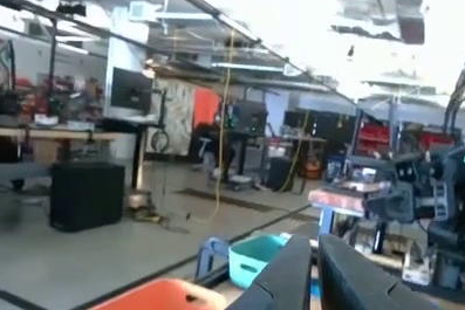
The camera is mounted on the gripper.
Input: how far should the hand go to the side and up or down to be in front of the orange basket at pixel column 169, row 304
1) 0.156 m left, 0.251 m up
2) 0.156 m right, 0.251 m up
3) 0.156 m right, 0.251 m down
4) 0.156 m left, 0.251 m down
Output: 4
Input: How far to go forward till I'm level with the orange basket?
1) 0.610 m
2) 1.214 m
3) 0.306 m
Output: 3
